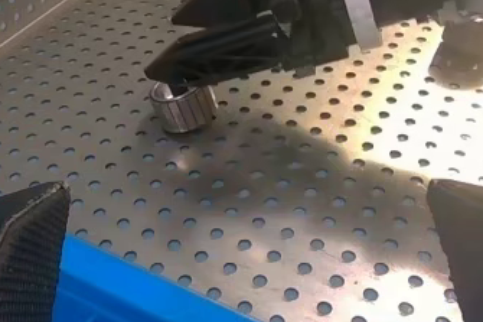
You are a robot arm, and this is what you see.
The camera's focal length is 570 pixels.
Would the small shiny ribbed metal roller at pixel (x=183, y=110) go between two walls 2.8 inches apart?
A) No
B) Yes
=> B
